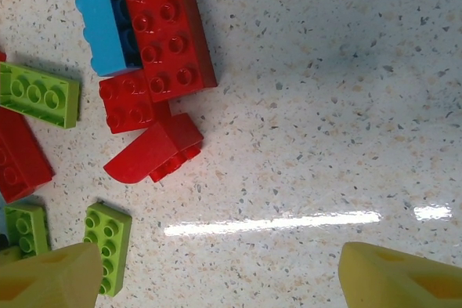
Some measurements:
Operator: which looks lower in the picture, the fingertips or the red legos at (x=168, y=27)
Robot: the fingertips
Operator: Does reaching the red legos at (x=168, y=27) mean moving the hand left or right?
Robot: left
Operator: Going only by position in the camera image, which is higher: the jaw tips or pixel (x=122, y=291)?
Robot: the jaw tips
